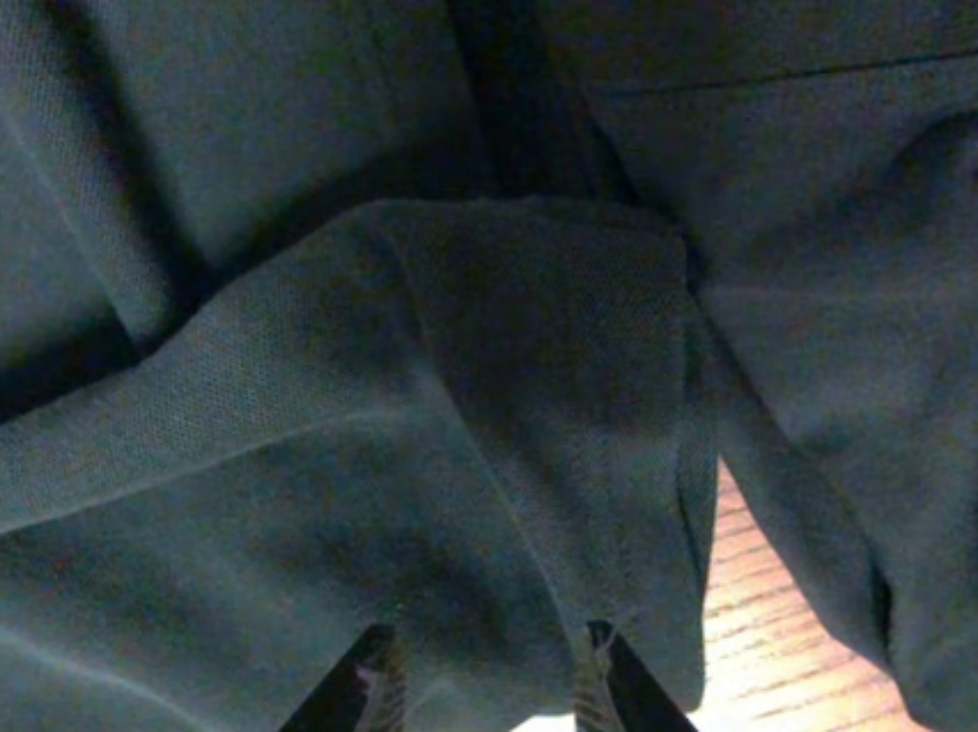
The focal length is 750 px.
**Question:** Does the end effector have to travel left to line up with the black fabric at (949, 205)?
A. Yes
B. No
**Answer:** B.

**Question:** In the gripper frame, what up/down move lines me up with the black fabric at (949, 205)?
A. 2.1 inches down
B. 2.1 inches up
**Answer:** B.

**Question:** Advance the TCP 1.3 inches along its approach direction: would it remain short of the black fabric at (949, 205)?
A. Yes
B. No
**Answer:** A.

